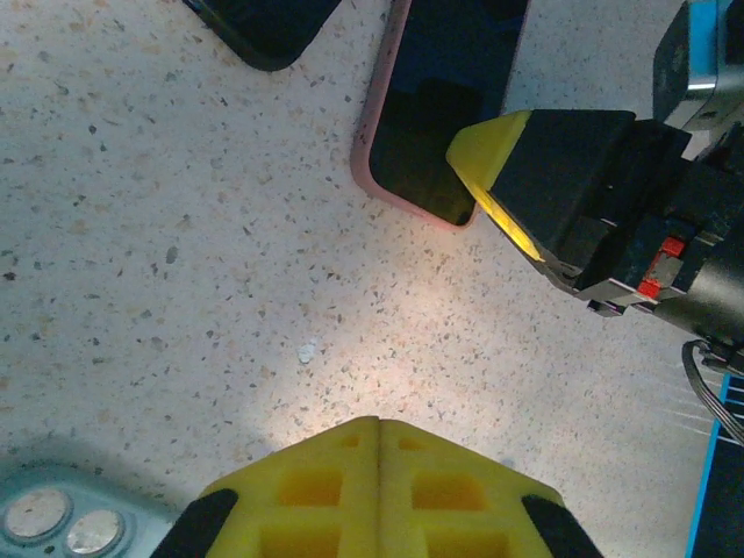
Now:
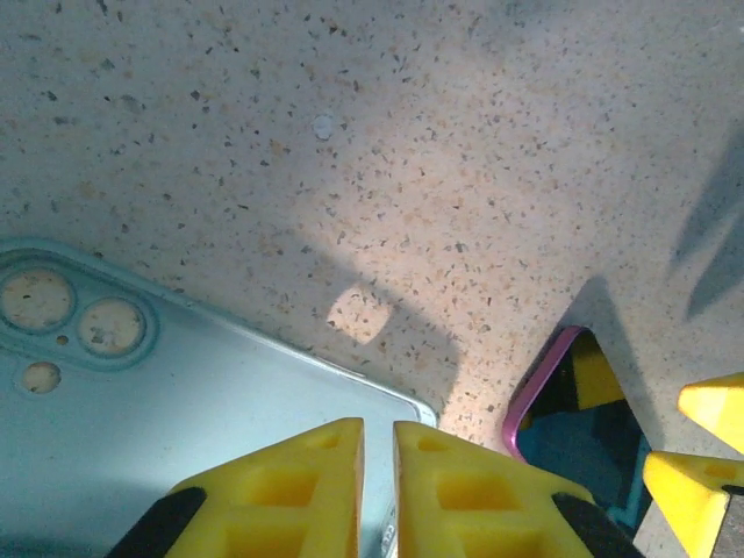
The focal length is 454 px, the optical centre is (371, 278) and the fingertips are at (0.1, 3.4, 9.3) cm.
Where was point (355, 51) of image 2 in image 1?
[343, 291]
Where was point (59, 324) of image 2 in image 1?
[50, 535]
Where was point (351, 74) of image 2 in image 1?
[337, 309]
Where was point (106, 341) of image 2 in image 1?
[85, 545]
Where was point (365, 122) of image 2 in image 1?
[341, 347]
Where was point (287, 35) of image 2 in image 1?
[293, 281]
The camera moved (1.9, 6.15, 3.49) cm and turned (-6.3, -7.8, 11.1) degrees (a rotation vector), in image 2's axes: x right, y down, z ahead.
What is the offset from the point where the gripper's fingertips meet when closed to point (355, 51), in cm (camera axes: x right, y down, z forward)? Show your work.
In image 1: (343, 291)
Lens distortion: small
Corrected for the turn = (343, 291) rotated by (6.3, 7.8, -11.1) degrees = (403, 240)
Shift in y = 240 − 51 = 189 px
Pixels from centre = 240 − 278 = -38 px
Depth = (focal length × move down − pixels from centre × move ahead) ÷ shift = (454 × 6.15 − (-38) × 3.49) ÷ 189 = (2792.1 − (-132.62)) ÷ 189 = 2924.72 ÷ 189 = 15.5 cm
Right of the camera = (x − centre x) × depth ÷ focal length = (355 − 371) × 15.5 ÷ 454 = -0.5 cm
Down from the camera = (y − centre y) × depth ÷ focal length = (51 − 278) × 15.5 ÷ 454 = -7.8 cm
From the fingertips = (right, down, depth) − fingertips = (-0.5, -7.8, 15.5) − (0.1, 3.4, 9.3) = (-0.6, -11.2, 6.2) cm
Between the fingers? no
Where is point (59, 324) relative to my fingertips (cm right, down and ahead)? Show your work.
In image 1: (50, 535)
Lens distortion: small
Corrected for the turn = (50, 535) rotated by (6.3, 7.8, -11.1) degrees = (192, 501)
Shift in y = 501 − 324 = 177 px
Pixels from centre = 501 − 278 = 223 px
Depth = (focal length × move down − pixels from centre × move ahead) ÷ shift = (454 × 6.15 − 223 × 3.49) ÷ 177 = (2792.1 − 778.27) ÷ 177 = 2013.83 ÷ 177 = 11.4 cm
Right of the camera = (x − centre x) × depth ÷ focal length = (59 − 371) × 11.4 ÷ 454 = -7.8 cm
Down from the camera = (y − centre y) × depth ÷ focal length = (324 − 278) × 11.4 ÷ 454 = 1.2 cm
From the fingertips = (right, down, depth) − fingertips = (-7.8, 1.2, 11.4) − (0.1, 3.4, 9.3) = (-7.9, -2.2, 2.1) cm
Between the fingers? no
